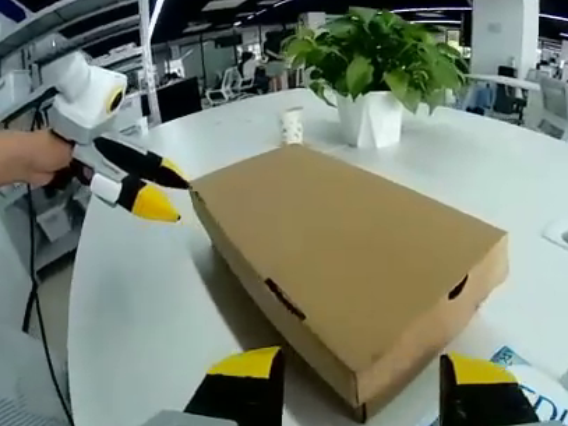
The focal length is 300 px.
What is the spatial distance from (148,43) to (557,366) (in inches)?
91.57

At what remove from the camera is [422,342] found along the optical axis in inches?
5.32

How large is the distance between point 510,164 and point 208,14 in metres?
6.725

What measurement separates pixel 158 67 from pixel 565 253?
6.744 metres

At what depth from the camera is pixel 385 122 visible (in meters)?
0.576

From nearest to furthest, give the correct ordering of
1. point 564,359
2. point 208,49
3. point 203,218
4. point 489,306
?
point 564,359, point 489,306, point 203,218, point 208,49

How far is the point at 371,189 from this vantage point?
238 mm

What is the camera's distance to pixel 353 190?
240mm

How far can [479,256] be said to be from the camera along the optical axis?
0.147 meters

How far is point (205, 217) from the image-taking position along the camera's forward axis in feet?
0.927

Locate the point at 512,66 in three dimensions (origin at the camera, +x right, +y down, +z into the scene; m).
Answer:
(3.567, -2.524, 3.317)

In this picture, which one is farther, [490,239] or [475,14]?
[475,14]

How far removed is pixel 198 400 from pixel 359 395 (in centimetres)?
8.6

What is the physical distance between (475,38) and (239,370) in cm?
575.0

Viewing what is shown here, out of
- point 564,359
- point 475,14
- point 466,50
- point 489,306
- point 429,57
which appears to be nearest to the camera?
point 564,359

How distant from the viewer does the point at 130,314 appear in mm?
292

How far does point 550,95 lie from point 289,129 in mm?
2145

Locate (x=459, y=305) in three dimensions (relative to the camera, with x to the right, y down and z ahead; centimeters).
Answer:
(10.1, 5.6, 14.5)

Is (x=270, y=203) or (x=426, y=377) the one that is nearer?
(x=426, y=377)

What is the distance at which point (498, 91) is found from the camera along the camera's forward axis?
305.8 centimetres

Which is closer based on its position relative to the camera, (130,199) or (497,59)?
(130,199)

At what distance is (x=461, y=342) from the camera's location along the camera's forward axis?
194 millimetres

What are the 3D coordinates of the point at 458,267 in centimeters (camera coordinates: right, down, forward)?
(9.7, 3.2, 14.4)
